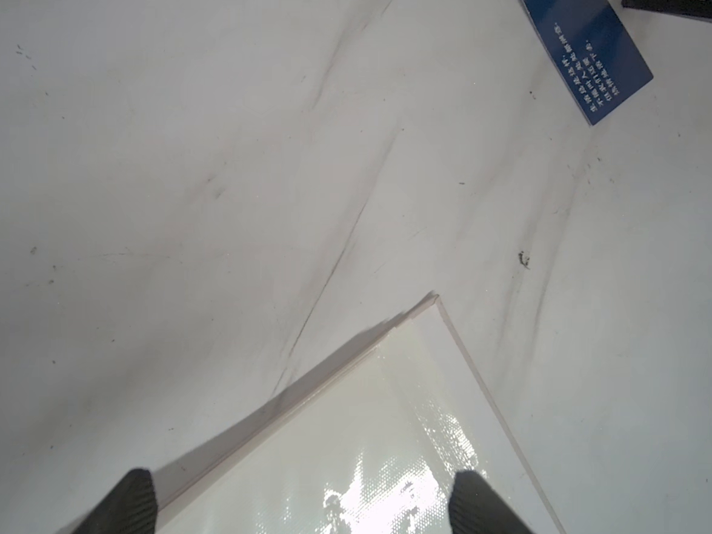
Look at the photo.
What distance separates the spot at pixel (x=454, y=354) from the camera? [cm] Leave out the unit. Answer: 22.7
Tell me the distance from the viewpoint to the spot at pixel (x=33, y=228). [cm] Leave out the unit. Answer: 15.4
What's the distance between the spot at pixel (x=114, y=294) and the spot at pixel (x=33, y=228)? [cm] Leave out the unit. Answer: 4.1
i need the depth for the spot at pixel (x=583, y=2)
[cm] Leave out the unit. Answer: 33.4
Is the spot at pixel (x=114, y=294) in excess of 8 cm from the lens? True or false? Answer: true
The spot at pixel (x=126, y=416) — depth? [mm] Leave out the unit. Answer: 158
